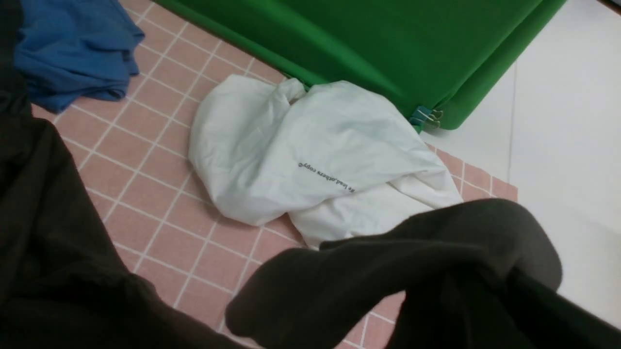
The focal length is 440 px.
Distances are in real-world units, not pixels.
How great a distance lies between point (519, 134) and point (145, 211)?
1.903 feet

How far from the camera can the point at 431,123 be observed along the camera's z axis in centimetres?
62.0

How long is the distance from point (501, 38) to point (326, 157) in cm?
22.8

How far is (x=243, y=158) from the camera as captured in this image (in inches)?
18.81

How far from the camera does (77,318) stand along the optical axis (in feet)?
1.232

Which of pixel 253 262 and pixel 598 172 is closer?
pixel 253 262

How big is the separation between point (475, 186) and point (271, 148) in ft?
1.052

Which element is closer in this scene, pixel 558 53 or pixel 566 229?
pixel 566 229

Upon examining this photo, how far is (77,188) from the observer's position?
1.392ft

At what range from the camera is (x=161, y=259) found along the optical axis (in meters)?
0.436

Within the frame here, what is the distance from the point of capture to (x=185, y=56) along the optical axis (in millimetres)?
556

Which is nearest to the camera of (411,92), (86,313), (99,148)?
(86,313)

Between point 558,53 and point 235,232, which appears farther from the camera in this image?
point 558,53

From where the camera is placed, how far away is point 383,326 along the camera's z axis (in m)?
0.486

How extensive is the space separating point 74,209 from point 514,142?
61.8cm

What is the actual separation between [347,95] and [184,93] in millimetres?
197

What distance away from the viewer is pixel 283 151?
468mm

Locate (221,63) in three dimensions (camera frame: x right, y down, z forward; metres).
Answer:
(-0.126, -0.154, 0.571)

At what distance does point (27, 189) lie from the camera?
0.402 metres

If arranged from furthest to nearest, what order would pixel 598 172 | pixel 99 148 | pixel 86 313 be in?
pixel 598 172 → pixel 99 148 → pixel 86 313

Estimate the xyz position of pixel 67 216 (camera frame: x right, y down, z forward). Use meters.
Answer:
(-0.233, 0.032, 0.410)

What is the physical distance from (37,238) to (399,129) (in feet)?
1.299

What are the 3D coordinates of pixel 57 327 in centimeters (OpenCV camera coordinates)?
(-21.7, 12.0, 36.5)
